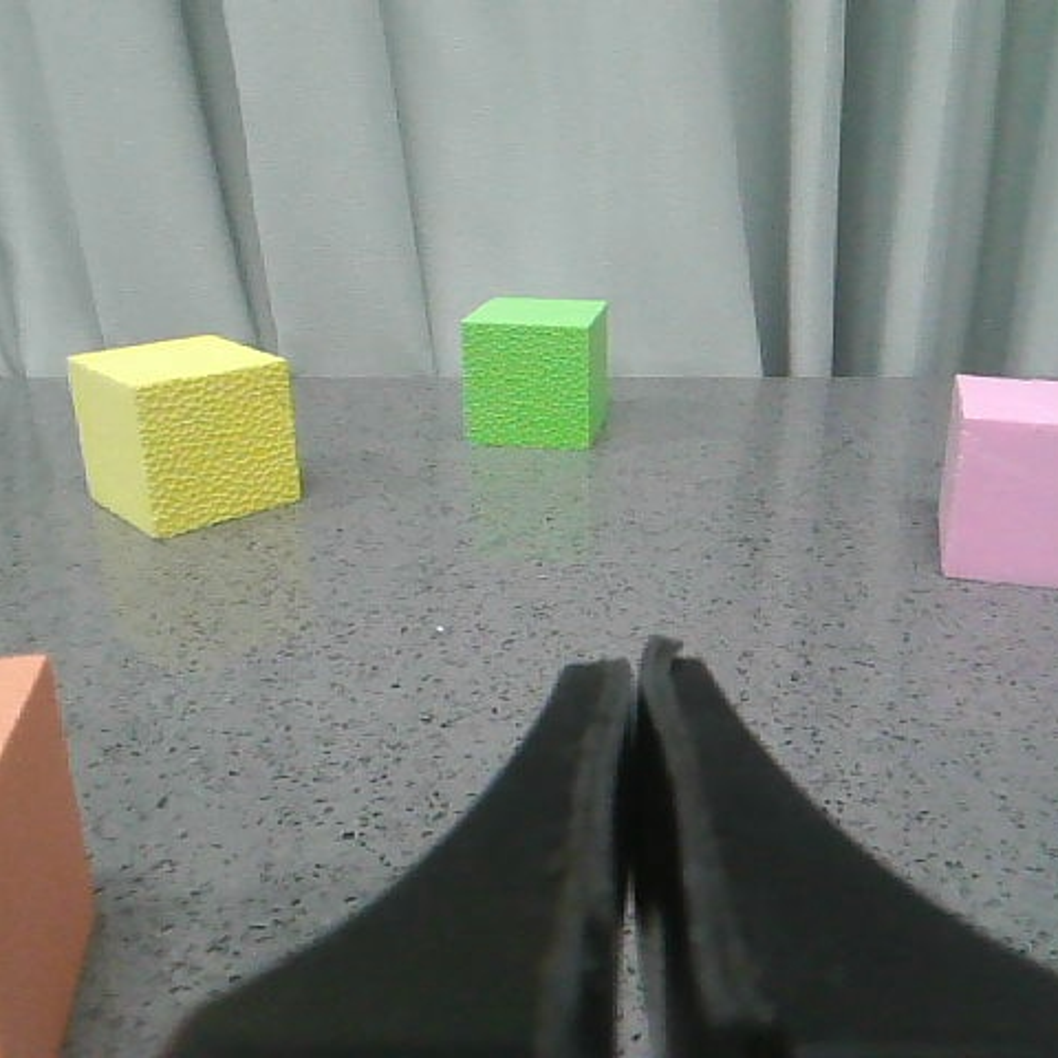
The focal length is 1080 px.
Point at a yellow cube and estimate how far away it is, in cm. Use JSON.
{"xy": [181, 433], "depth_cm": 40.3}
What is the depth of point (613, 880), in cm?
8.6
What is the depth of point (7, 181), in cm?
59.2
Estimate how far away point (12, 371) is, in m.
0.634
